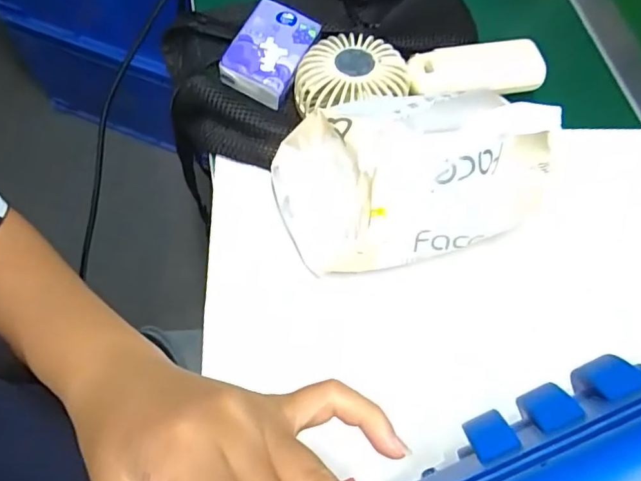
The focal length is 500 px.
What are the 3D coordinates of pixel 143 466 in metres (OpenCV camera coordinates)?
(-0.054, 0.069, 0.151)

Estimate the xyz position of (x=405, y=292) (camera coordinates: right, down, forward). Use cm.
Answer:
(6.3, 3.8, 37.5)

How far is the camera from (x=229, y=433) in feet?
0.52

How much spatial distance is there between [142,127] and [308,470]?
1.23 meters

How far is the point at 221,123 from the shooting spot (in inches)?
15.10

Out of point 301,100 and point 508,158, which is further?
point 301,100

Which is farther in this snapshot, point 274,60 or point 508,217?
point 274,60

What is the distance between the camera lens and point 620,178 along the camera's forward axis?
1.295 ft

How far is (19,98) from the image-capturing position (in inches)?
51.16

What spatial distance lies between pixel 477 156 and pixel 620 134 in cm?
22.6

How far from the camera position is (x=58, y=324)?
235mm

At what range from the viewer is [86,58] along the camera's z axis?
3.597 feet

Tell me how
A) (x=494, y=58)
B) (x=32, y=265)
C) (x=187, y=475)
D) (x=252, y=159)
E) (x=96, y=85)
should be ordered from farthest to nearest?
(x=96, y=85) > (x=494, y=58) > (x=252, y=159) > (x=32, y=265) > (x=187, y=475)

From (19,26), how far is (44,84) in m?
0.20

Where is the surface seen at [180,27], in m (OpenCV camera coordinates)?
(-0.120, -0.183, 0.428)

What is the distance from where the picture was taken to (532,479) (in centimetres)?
15.0

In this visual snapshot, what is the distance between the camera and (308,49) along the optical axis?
39.8 centimetres

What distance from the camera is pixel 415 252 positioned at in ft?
1.05

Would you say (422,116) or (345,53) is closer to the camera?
(422,116)

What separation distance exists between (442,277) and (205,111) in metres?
0.22

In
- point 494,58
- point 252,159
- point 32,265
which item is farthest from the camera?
point 494,58

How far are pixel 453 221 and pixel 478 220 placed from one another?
0.053 feet

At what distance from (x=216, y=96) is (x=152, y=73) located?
766mm
